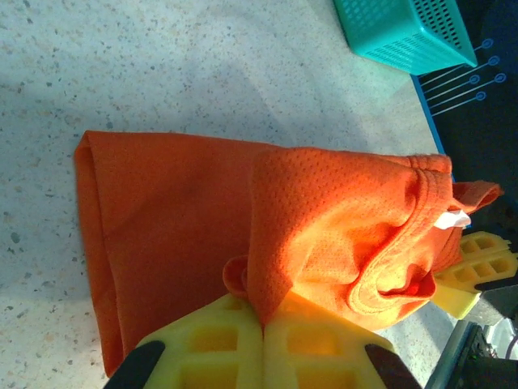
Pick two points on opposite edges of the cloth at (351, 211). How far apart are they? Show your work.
Real size ≈ 26.1 cm
Edge pixels: (86, 255), (499, 188)
Size in pixels = √((499 - 86)² + (255 - 188)²) = 418 px
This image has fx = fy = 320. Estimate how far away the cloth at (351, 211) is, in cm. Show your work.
Distance = focal length · real size / size in pixels = 320 · 26.1 / 418 = 20.0 cm
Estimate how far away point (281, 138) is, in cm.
31.7
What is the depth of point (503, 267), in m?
0.211
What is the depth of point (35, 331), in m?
0.153
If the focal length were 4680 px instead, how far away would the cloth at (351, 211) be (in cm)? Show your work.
Distance = focal length · real size / size in pixels = 4680 · 26.1 / 418 = 292.2 cm
